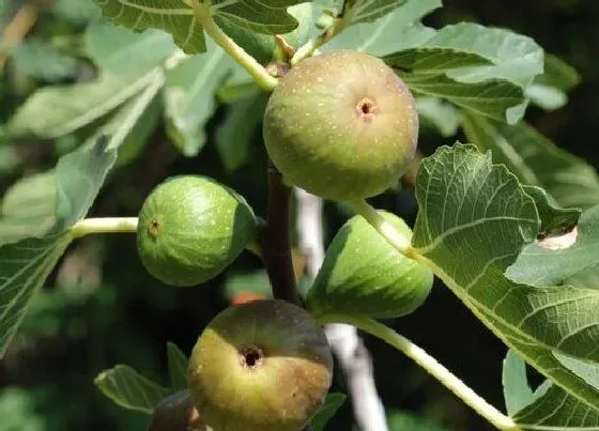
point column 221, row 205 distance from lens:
54.5cm
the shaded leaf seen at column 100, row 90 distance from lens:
80.8cm
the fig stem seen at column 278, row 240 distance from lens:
55.4cm
